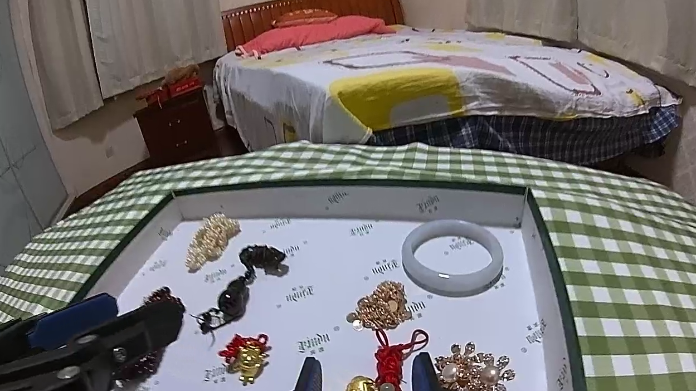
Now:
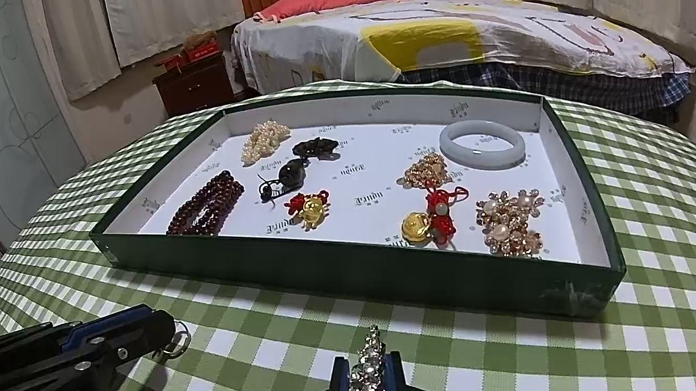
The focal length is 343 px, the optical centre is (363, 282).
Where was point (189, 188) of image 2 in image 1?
[137, 291]
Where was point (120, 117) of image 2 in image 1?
[102, 150]
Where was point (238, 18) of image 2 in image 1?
[221, 51]
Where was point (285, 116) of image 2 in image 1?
[237, 204]
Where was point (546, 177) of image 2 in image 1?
[525, 305]
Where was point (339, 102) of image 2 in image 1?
[293, 193]
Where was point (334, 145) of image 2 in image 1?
[282, 256]
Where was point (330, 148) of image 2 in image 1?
[277, 261]
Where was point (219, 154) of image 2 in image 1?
[168, 247]
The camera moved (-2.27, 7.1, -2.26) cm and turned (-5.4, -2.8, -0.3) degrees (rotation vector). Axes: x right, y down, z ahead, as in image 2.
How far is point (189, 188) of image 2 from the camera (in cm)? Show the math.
Same point in image 1: (137, 291)
Lens distortion: too large to triangulate
Depth by eye ≈ 27.4 cm
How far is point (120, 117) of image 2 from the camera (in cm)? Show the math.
Same point in image 1: (102, 150)
Lens distortion: too large to triangulate
Depth by eye ≈ 179.5 cm
